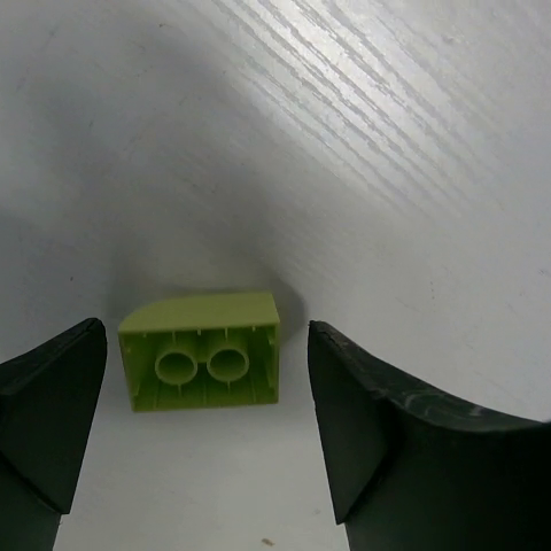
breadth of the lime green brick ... 0.05 metres
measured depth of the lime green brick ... 0.14 metres
